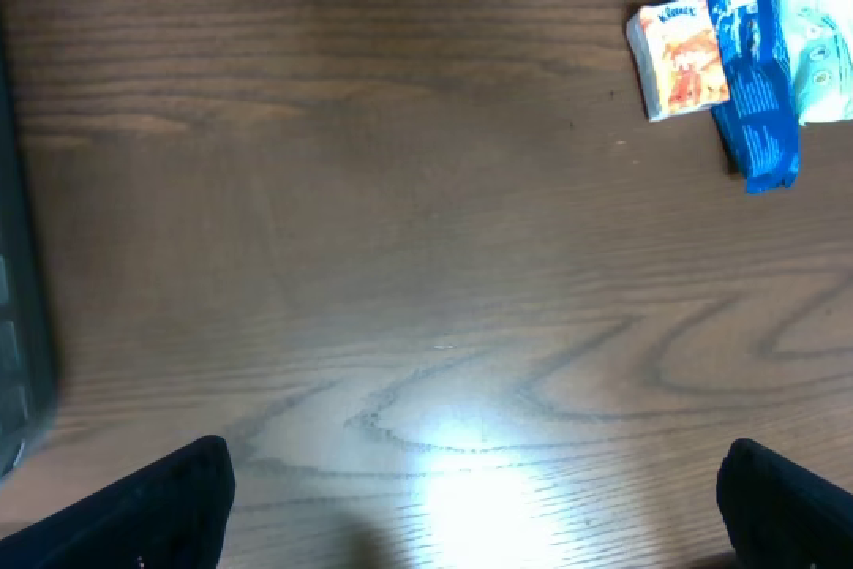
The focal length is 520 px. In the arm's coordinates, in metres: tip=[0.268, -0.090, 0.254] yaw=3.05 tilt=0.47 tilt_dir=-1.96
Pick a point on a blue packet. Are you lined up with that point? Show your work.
Blue packet: pixel (755, 119)
Going straight down, the gripper lands at: (413, 328)
Offset right in the picture ≈ 0.241 m
Offset up in the picture ≈ 0.153 m
Picture right, in the arm's axes = (cos(yaw), sin(yaw)) = (cos(3.05), sin(3.05)) = (-0.996, 0.091)
Picture up, in the arm's axes = (-sin(yaw), cos(yaw)) = (-0.091, -0.996)
Move = offset right × picture right + offset up × picture up = 0.241 × (-0.996, 0.091) + 0.153 × (-0.091, -0.996) = (-0.254, -0.130) m
New position = tip + move = (0.268, -0.090) + (-0.254, -0.130) = (0.014, -0.220) m
Length of the move = √((-0.254)² + (-0.130)²) = 0.285 m
Lined up (within 0.02 m)? 0.285 ≥ 0.02, so no
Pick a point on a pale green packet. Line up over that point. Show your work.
Pale green packet: pixel (839, 70)
Going straight down, the gripper lands at: (413, 328)
Offset right in the picture ≈ 0.308 m
Offset up in the picture ≈ 0.193 m
Picture right, in the arm's axes = (cos(yaw), sin(yaw)) = (cos(3.05), sin(3.05)) = (-0.996, 0.091)
Picture up, in the arm's axes = (-sin(yaw), cos(yaw)) = (-0.091, -0.996)
Move = offset right × picture right + offset up × picture up = 0.308 × (-0.996, 0.091) + 0.193 × (-0.091, -0.996) = (-0.324, -0.164) m
New position = tip + move = (0.268, -0.090) + (-0.324, -0.164) = (-0.056, -0.254) m
Length of the move = √((-0.324)² + (-0.164)²) = 0.363 m
Lined up before the move (within 0.02 m)? 0.363 ≥ 0.02, so no
